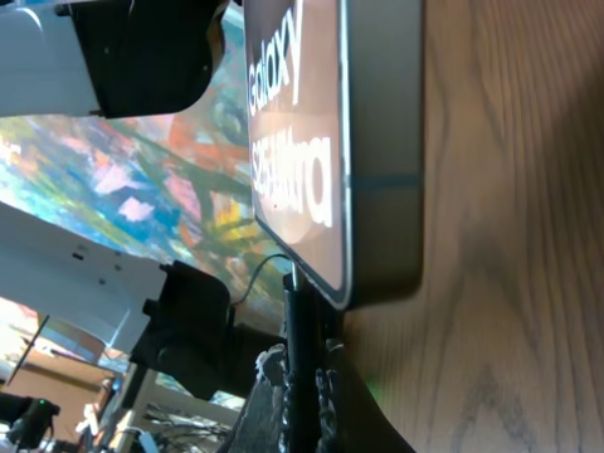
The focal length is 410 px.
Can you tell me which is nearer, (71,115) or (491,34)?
(71,115)

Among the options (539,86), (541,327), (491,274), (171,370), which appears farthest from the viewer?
(171,370)

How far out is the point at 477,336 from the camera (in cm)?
24.7

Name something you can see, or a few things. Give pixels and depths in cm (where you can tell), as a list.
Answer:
- phone (330, 139)
- black charger plug (298, 334): 8.0 cm

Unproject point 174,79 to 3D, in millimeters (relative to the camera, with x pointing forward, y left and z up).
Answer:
(205, 65, 75)

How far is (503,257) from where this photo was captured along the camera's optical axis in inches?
10.02

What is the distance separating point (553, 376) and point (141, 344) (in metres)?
0.269

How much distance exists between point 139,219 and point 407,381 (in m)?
1.238

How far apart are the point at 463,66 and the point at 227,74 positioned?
1.967 ft

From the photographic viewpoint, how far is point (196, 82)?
0.207 meters

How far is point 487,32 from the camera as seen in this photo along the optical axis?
0.390 m

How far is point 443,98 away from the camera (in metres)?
0.414

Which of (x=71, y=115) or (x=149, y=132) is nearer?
(x=71, y=115)

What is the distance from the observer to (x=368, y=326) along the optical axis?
36.0 cm

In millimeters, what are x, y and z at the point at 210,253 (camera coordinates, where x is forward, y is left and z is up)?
(1430, 321, -95)

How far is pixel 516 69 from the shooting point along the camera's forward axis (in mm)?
324

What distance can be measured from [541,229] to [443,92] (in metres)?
0.228

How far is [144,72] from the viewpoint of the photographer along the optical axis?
0.204 metres
